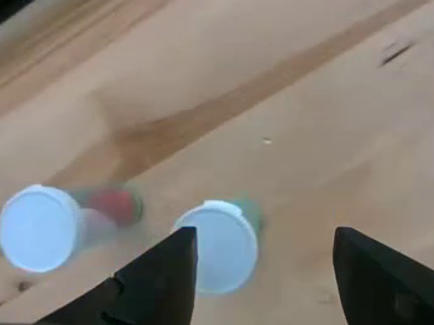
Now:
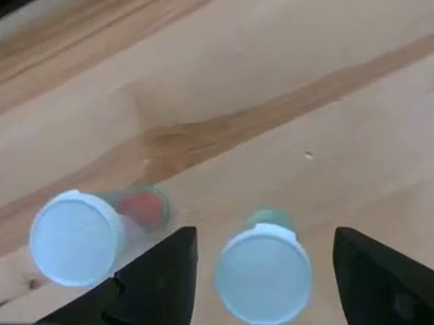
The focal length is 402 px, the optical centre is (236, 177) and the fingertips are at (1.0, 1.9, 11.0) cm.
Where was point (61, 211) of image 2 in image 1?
[25, 204]
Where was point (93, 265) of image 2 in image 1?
[56, 251]
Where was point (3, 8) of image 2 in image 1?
out of view
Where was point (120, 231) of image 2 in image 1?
[81, 220]
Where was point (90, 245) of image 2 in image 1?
[52, 233]
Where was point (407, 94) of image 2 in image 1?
[356, 73]
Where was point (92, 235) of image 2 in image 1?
[53, 224]
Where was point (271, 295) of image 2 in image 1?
[218, 266]
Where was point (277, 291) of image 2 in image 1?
[221, 259]
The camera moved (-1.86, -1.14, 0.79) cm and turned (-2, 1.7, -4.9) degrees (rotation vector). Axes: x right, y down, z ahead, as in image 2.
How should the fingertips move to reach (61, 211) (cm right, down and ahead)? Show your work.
Match in image 1: (25, 204)
Lens distortion: small
With the camera's turn undone = (25, 204) rotated by (2, -1.7, 4.9) degrees = (9, 171)
Parallax in x = 9 - 61 = -52 px
Pixels from centre = 9 - 236 = -227 px
Depth = (focal length * move right - pixels from centre * move ahead) / parallax = (402 * (-1.86) - (-227) * 0.79) / (-52) = (-747.72 - (-179.33)) / (-52) = -568.39 / (-52) = 10.9 cm
Right of the camera = (x - centre x) * depth / focal length = (61 - 236) * 10.9 / 402 = -4.7 cm
Down from the camera = (y - centre y) * depth / focal length = (211 - 177) * 10.9 / 402 = 0.9 cm
Offset = (right, down, depth) - fingertips = (-4.7, 0.9, 10.9) - (1.0, 1.9, 11.0) = (-5.7, -1.0, -0.1) cm
Between the fingers? no
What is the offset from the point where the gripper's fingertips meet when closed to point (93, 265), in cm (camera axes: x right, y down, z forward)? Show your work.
Match in image 1: (56, 251)
Lens distortion: small
With the camera's turn undone = (56, 251) rotated by (2, -1.7, 4.9) degrees = (37, 221)
Parallax in x = 37 - 93 = -56 px
Pixels from centre = 37 - 236 = -199 px
Depth = (focal length * move right - pixels from centre * move ahead) / parallax = (402 * (-1.86) - (-199) * 0.79) / (-56) = (-747.72 - (-157.21)) / (-56) = -590.51 / (-56) = 10.5 cm
Right of the camera = (x - centre x) * depth / focal length = (93 - 236) * 10.5 / 402 = -3.7 cm
Down from the camera = (y - centre y) * depth / focal length = (265 - 177) * 10.5 / 402 = 2.3 cm
Offset = (right, down, depth) - fingertips = (-3.7, 2.3, 10.5) - (1.0, 1.9, 11.0) = (-4.7, 0.4, -0.5) cm
Between the fingers? maybe
